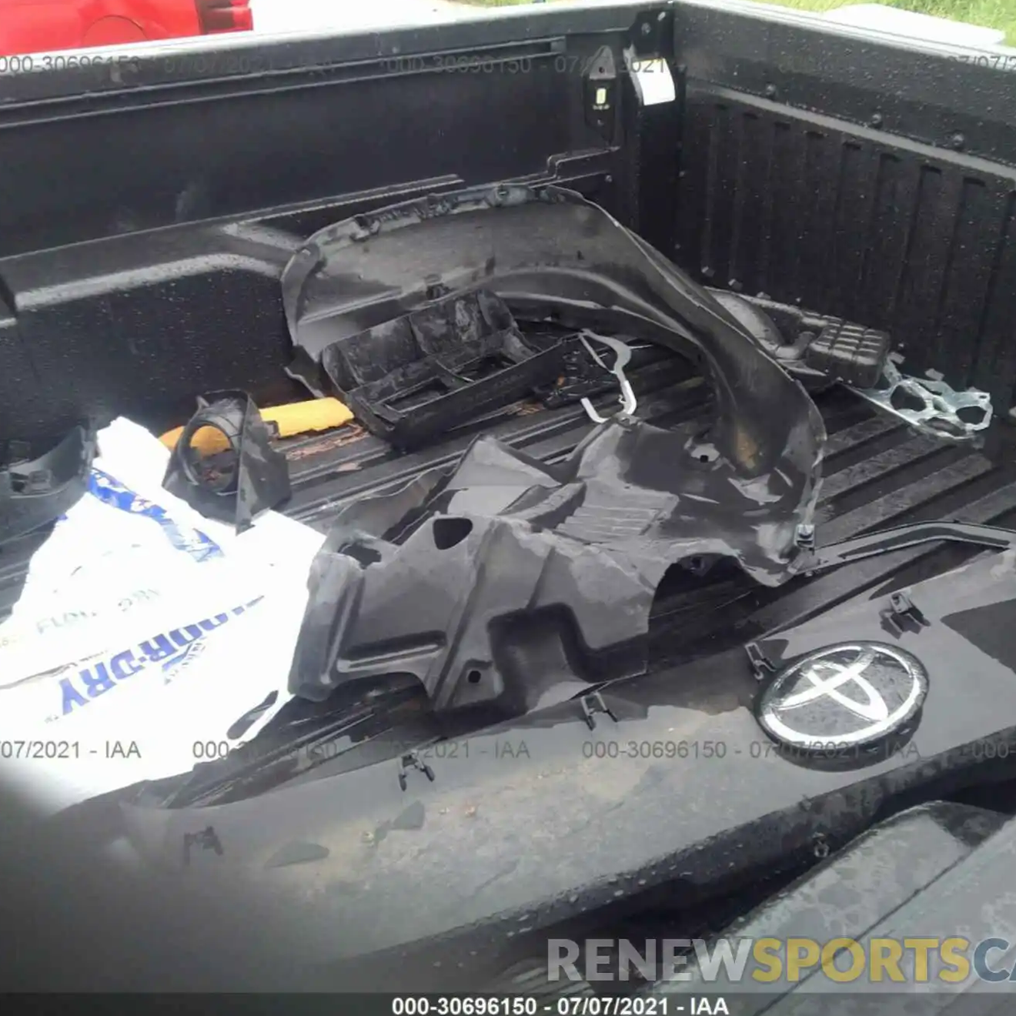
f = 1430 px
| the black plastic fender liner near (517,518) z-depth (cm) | 169 |
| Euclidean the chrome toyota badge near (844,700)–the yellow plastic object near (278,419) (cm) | 98 |
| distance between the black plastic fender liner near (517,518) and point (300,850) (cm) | 49 |
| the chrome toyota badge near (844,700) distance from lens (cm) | 143 |
